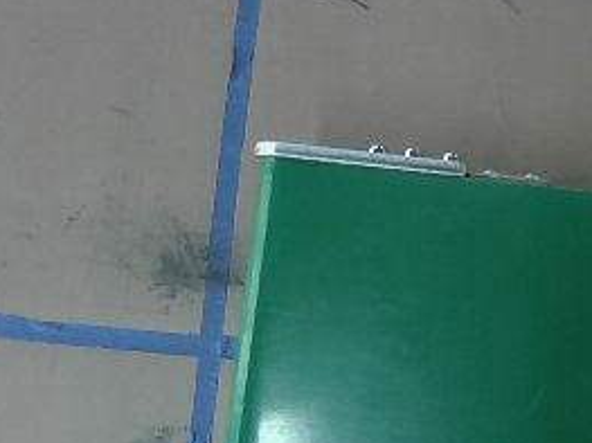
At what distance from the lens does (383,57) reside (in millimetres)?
477

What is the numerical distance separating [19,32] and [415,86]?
0.613ft

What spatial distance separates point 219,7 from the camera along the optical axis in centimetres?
49.6

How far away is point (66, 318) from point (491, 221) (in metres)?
0.211

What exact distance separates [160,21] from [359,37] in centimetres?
9.2

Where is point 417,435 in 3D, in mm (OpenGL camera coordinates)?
(44, -79, -378)

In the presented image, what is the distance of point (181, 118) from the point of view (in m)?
0.492

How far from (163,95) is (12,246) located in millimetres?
98

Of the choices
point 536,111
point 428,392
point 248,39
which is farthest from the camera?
point 248,39

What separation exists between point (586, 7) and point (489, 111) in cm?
6.3

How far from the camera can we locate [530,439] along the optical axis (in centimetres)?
36.9

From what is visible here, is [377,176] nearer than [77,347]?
Yes

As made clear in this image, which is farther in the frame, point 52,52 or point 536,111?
point 52,52

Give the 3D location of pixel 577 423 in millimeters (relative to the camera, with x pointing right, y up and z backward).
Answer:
(102, -74, -367)

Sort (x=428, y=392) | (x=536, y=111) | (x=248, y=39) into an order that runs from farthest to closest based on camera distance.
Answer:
1. (x=248, y=39)
2. (x=536, y=111)
3. (x=428, y=392)

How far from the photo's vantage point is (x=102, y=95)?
1.646ft

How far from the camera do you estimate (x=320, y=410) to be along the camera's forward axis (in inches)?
15.19

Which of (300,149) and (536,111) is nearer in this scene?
(300,149)

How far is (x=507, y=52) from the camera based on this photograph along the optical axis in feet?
1.528

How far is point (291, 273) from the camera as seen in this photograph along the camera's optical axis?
0.395 meters

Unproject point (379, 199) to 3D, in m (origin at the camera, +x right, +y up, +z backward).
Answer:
(0.031, 0.008, -0.393)

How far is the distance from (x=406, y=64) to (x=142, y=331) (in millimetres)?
170

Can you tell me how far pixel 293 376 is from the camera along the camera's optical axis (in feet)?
1.278
